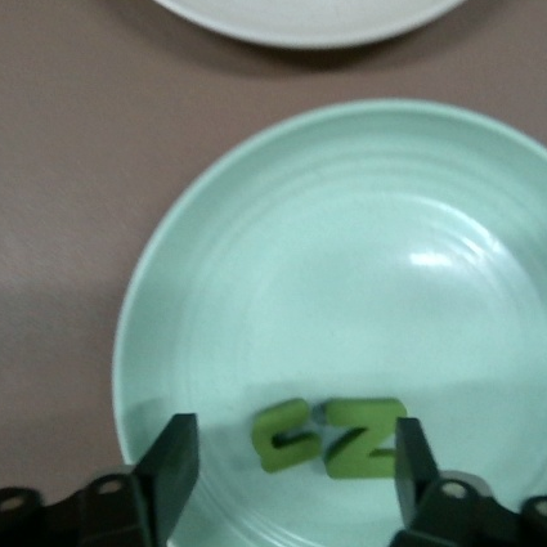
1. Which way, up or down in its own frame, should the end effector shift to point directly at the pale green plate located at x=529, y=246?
up
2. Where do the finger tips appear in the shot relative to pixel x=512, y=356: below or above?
below
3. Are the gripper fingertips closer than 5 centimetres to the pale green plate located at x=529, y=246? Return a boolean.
false
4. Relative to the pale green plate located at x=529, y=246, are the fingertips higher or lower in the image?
lower
